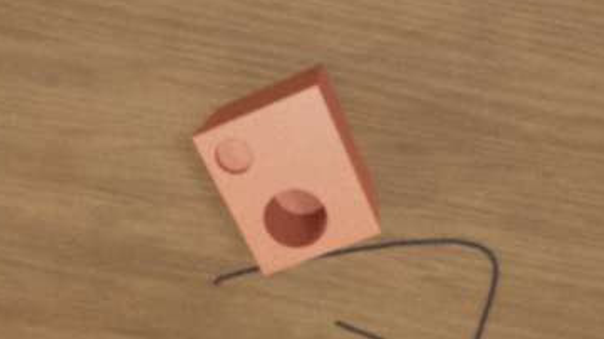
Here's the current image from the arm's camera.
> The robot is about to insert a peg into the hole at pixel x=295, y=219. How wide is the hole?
0.033m.
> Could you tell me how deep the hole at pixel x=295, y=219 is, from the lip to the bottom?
0.042m.
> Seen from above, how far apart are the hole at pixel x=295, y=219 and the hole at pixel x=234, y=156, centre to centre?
0.044m.
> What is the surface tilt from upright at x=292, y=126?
90 deg.
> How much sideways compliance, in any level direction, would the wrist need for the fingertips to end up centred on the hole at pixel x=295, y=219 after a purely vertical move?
0.036m.
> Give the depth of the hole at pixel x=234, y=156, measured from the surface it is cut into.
0.006m.
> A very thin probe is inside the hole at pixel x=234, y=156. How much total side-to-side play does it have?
0.018m.
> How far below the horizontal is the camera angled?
70 deg.
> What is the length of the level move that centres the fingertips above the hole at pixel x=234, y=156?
0.053m.
